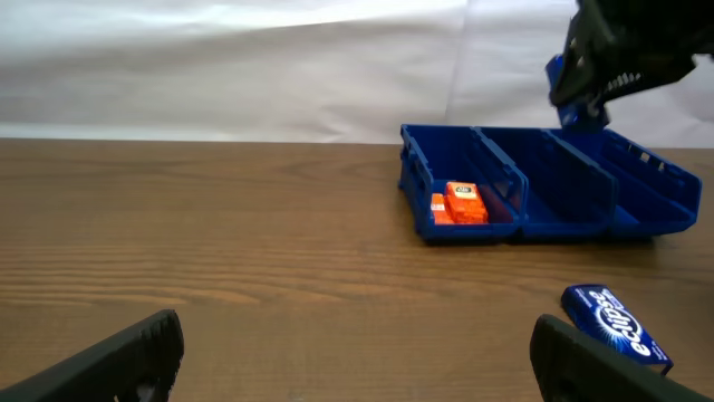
From where the camera sits, does the spot at [285, 20] lie nearer than the spot at [23, 371]?

no

Compute the depth of the spot at [208, 131] in camera coordinates. In mm, please.

590 mm

how far the spot at [285, 20] from the spot at [450, 164]
In mm, please.

309 mm

Does the spot at [613, 247] appear deeper in the image than the spot at [450, 164]?

no

Is the spot at [127, 363] nearer to the camera than the spot at [239, 75], or the other way round?

the spot at [127, 363]

The spot at [127, 363] to the spot at [239, 75], how far? In mm, please.

534 mm

